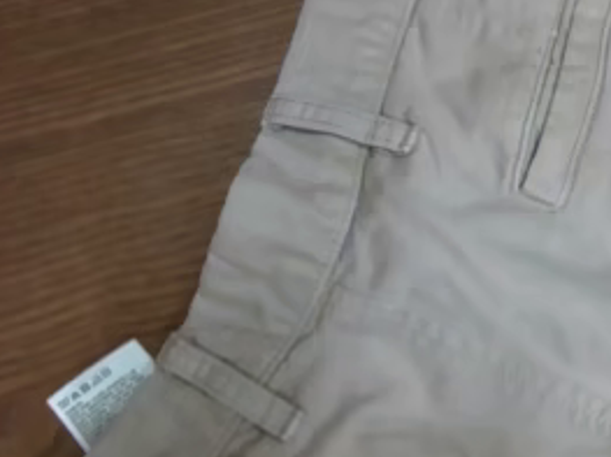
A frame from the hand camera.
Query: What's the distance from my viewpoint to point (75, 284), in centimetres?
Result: About 30 centimetres
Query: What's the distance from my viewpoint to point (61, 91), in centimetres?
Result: About 31 centimetres
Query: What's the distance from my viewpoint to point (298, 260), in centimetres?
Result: About 29 centimetres
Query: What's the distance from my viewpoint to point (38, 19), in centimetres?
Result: About 31 centimetres
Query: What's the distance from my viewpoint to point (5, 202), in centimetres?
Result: About 30 centimetres
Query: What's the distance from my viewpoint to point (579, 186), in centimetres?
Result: About 29 centimetres
